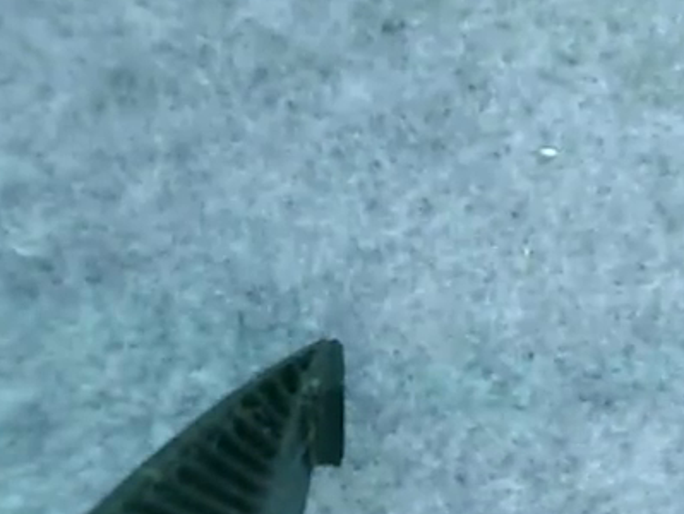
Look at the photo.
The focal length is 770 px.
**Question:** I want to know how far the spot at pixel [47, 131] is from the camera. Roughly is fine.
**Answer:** 11 centimeters

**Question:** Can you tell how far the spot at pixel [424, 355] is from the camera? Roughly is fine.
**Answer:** 12 centimeters

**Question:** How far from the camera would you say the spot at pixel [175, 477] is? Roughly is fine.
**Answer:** 9 centimeters

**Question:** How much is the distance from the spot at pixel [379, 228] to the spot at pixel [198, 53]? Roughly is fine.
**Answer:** 4 centimeters

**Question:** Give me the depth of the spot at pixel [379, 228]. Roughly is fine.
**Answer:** 12 centimeters

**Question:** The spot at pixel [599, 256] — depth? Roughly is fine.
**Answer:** 12 centimeters

